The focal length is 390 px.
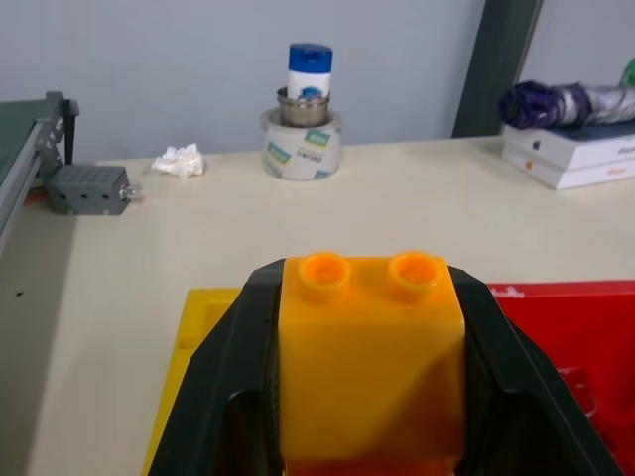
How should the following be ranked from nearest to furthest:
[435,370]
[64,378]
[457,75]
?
[435,370], [64,378], [457,75]

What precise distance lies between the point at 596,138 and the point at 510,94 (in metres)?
0.11

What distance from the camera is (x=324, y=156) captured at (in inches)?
17.73

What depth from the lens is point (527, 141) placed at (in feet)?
1.58

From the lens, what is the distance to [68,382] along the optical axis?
0.23m

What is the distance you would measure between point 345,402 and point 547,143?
19.40 inches

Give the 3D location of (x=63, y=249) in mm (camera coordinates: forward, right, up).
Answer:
(333, -218, -9)

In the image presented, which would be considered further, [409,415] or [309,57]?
[309,57]

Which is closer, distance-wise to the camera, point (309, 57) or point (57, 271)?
point (57, 271)

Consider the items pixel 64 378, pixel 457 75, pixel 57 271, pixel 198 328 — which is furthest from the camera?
pixel 457 75

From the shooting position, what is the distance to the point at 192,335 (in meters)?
0.16

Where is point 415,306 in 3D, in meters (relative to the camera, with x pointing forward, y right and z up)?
(0.068, 0.017, -0.012)

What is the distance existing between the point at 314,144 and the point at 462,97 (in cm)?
63.7

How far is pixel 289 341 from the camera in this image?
2.60 inches

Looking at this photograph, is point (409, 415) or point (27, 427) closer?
point (409, 415)

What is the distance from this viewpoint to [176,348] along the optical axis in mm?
158

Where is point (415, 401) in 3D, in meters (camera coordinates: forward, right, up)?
(0.066, 0.016, -0.028)

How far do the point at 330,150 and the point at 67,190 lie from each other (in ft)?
0.89

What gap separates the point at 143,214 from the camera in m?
0.38

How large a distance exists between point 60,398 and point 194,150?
0.966 ft

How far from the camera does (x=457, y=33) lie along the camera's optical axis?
0.83 m

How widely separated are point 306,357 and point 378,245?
294 millimetres

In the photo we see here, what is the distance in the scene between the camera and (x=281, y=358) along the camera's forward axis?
0.07 m
